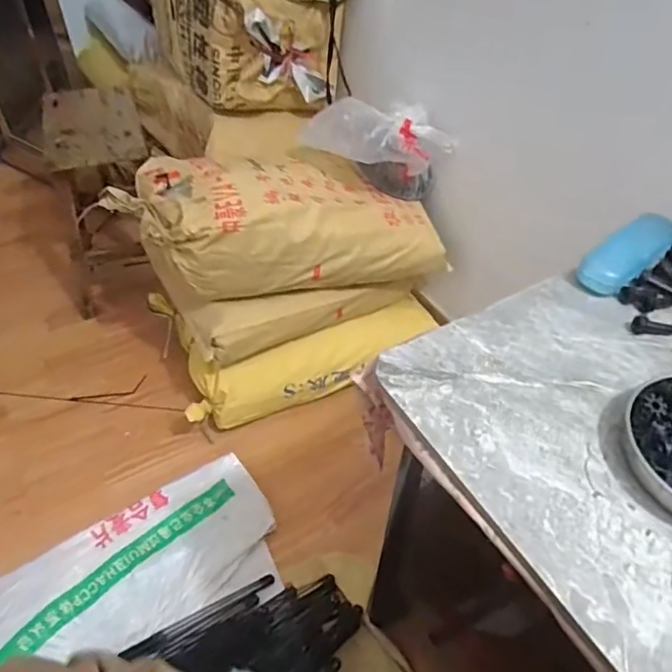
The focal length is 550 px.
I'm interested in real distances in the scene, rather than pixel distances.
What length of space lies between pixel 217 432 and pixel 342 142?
28.96 inches

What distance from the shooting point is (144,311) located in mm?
1587

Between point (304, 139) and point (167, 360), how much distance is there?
0.688 m

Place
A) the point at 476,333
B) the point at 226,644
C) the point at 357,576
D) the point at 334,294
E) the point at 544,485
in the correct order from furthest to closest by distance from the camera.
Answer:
1. the point at 334,294
2. the point at 357,576
3. the point at 226,644
4. the point at 476,333
5. the point at 544,485

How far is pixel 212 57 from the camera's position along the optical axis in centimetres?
140.1

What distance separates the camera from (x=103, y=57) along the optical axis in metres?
2.393

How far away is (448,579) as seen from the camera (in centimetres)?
101.0

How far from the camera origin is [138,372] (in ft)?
4.986

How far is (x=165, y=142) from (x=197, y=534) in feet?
4.594

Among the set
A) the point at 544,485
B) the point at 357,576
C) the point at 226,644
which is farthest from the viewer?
the point at 357,576

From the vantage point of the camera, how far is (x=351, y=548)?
3.713ft

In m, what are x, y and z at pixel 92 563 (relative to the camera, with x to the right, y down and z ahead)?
(-0.502, 0.469, 1.138)

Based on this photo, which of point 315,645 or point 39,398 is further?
point 39,398

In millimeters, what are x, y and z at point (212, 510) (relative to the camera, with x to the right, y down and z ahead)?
(-272, 385, 1218)

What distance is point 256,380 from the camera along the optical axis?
4.314ft

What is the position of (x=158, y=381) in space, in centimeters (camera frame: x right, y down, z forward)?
(-47.7, 12.3, 148.2)

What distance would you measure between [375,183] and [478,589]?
0.904m

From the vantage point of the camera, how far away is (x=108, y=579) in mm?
1108

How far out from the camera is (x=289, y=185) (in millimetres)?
1186

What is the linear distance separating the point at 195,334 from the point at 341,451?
44.6 centimetres

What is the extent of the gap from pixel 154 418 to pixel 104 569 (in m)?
0.396

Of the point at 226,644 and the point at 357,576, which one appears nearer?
the point at 226,644

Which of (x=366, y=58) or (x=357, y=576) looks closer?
(x=357, y=576)
